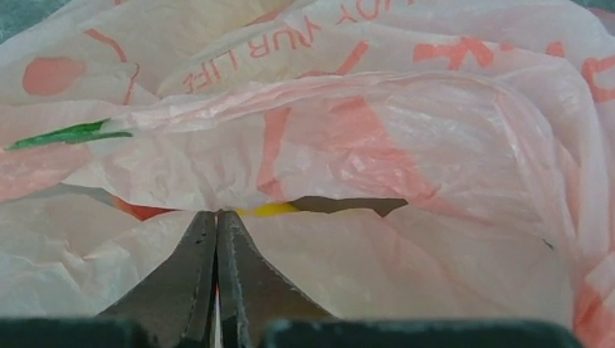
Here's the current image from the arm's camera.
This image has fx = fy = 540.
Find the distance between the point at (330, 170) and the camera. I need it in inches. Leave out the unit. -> 7.2
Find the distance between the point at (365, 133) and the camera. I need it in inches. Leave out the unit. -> 7.0
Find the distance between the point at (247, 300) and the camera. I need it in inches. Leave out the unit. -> 3.3
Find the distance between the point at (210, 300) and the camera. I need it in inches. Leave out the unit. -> 3.5
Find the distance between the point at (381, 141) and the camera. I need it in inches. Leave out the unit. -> 7.0
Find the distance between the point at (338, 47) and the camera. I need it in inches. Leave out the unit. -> 6.6
